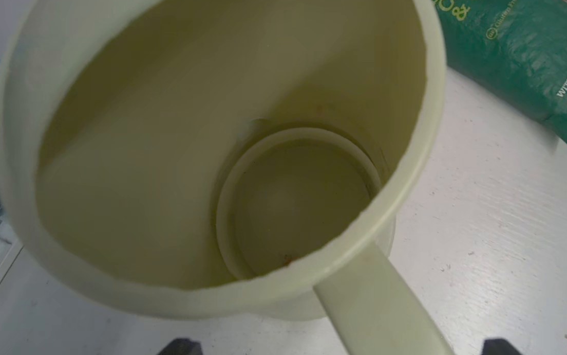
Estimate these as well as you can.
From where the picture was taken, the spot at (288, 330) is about twenty-seven centimetres away.
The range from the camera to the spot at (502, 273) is twenty-six centimetres.
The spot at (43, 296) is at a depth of twenty-nine centimetres.
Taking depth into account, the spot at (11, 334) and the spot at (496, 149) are forty-one centimetres apart.
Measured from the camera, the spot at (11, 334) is twenty-nine centimetres away.
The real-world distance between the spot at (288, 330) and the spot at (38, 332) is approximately nineteen centimetres.
